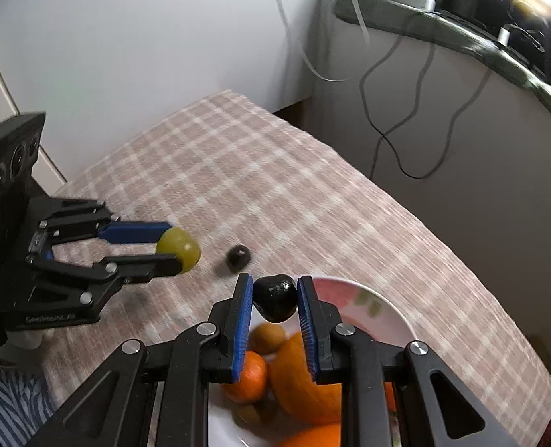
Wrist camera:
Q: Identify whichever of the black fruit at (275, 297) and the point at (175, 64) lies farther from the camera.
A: The point at (175, 64).
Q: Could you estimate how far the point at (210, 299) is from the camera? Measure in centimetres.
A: About 20.8 cm.
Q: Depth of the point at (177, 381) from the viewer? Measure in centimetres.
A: About 5.3 cm.
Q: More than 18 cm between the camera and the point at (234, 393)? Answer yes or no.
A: No.
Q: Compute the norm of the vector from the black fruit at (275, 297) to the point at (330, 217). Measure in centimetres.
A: About 15.5 cm.
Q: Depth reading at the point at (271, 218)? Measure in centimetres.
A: About 25.3 cm.
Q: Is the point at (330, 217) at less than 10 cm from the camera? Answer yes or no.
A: No.
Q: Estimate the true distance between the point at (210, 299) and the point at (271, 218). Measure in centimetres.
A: About 10.2 cm.
